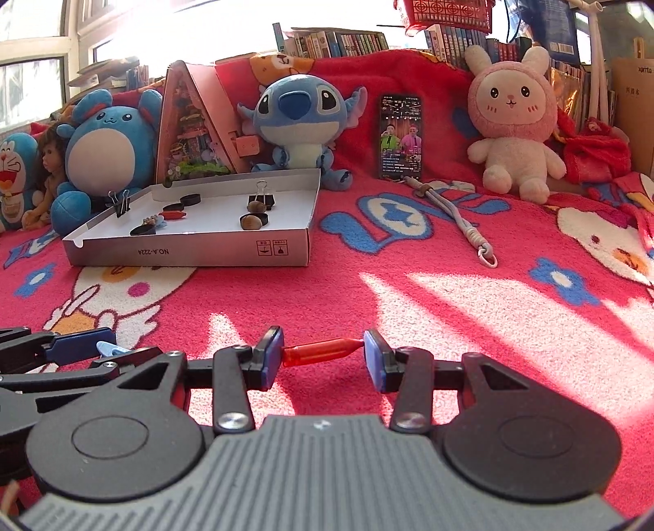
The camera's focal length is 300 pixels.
In this image, the depth of point (257, 212) is roughly 370 mm.
Point (97, 111) and point (144, 302) differ in depth, and the closer of them is point (144, 302).
In this image, the depth of point (336, 223) is roughly 339 mm.
Looking at point (435, 17) and point (396, 368), what sits nearer the lens is point (396, 368).
In camera coordinates, point (80, 291) has a depth of 234 mm.
From point (435, 17) to point (144, 302) it is 671 mm.
